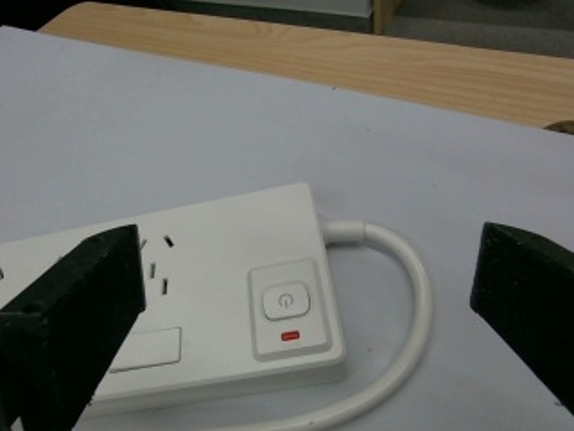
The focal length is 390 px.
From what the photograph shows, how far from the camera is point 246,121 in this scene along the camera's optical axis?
0.844ft

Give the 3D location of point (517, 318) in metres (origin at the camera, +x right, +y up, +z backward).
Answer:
(0.050, -0.022, -0.086)

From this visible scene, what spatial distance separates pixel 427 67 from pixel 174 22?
262 mm

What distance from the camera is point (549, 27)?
1234 millimetres

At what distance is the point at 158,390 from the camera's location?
0.14m

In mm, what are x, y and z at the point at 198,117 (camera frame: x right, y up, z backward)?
(-62, 68, -269)

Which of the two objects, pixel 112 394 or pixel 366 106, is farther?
pixel 366 106

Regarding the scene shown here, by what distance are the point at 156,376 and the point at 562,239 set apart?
7.09 inches

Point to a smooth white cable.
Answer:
(420,297)

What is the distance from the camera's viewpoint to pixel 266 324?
147 mm

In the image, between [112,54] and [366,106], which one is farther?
[112,54]

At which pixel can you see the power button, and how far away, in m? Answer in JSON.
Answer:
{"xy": [282, 302], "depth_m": 0.151}

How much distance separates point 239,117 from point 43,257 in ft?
0.47

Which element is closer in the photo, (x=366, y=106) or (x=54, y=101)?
(x=366, y=106)

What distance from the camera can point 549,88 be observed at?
0.26 meters

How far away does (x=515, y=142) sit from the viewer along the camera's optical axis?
0.694ft

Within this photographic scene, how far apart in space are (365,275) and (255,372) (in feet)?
0.23

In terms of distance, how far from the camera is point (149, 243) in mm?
181

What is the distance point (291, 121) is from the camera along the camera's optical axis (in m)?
0.25
